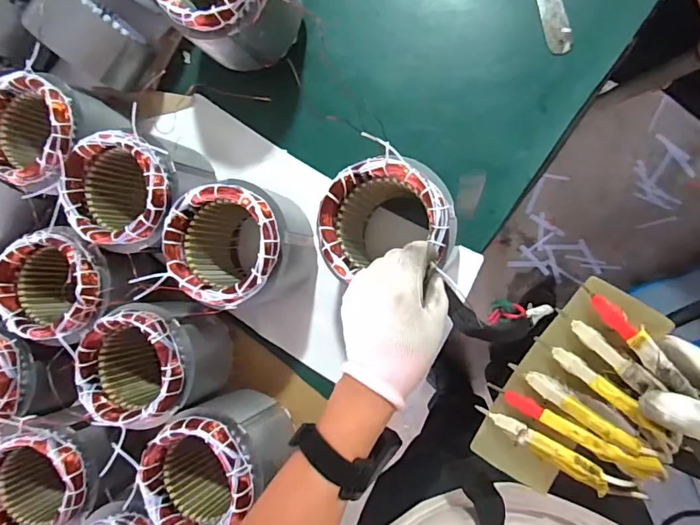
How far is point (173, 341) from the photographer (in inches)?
23.10

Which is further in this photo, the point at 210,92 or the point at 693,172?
the point at 693,172

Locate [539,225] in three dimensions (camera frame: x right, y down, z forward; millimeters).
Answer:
(545, -108, 1326)

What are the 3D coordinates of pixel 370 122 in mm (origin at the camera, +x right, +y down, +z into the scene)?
(31, -206, 686)

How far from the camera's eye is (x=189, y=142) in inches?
28.23

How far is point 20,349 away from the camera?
0.63 metres

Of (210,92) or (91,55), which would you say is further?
(210,92)

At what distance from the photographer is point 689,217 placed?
1311 millimetres

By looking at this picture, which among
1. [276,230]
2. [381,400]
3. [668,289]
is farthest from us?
[668,289]

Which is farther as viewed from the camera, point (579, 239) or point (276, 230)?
point (579, 239)

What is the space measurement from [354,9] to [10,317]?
633 millimetres

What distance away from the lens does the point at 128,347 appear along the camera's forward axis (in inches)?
26.00

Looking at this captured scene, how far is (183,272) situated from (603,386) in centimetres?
45.5

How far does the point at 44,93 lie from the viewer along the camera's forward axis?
1.967 feet

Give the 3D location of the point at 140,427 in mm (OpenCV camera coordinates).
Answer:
(-253, 200, 572)

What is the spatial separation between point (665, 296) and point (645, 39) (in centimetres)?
62.1

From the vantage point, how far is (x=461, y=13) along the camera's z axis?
657 millimetres

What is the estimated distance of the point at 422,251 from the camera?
411 mm

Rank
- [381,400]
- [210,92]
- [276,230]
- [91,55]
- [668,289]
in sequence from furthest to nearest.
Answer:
[668,289]
[210,92]
[91,55]
[276,230]
[381,400]

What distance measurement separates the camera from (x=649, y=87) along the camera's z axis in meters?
0.95

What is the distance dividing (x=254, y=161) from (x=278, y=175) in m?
0.04

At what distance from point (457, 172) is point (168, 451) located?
52.5 centimetres

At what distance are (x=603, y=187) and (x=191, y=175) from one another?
110.6 centimetres
